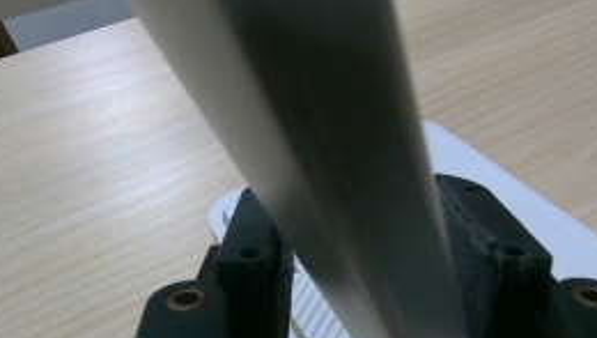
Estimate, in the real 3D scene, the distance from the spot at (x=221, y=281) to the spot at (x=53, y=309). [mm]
168 mm
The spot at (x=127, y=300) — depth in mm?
208 mm
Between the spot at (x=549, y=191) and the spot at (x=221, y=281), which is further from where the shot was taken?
the spot at (x=549, y=191)
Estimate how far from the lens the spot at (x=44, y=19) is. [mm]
2237 mm
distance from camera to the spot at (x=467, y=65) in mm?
311 mm
